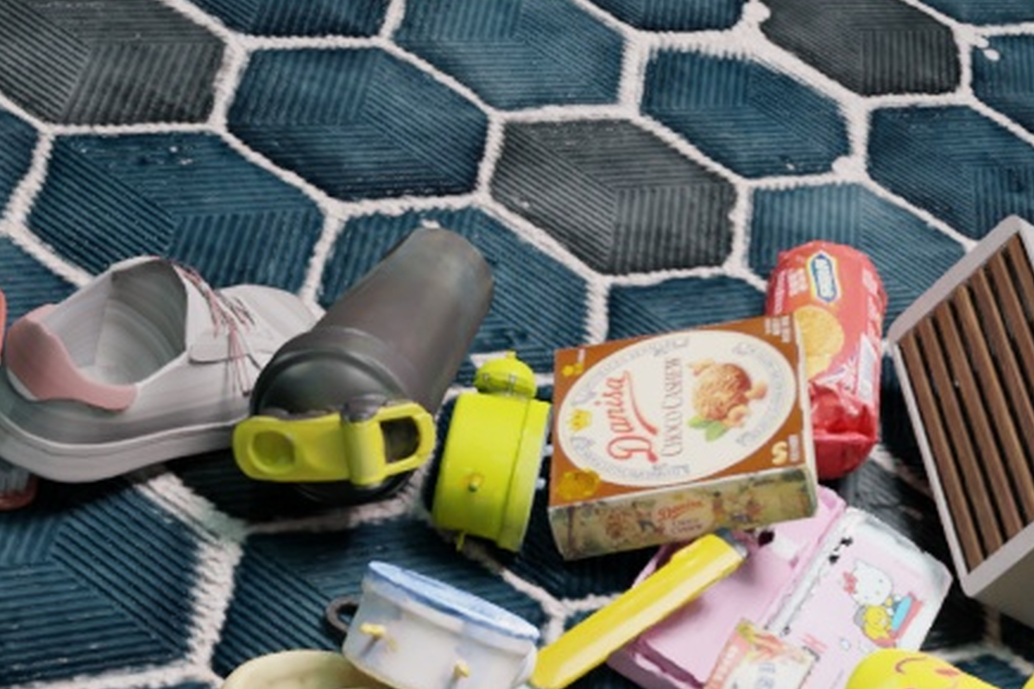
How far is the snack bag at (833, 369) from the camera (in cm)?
134.3
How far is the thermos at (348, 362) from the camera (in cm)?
118.9
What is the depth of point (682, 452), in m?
1.205
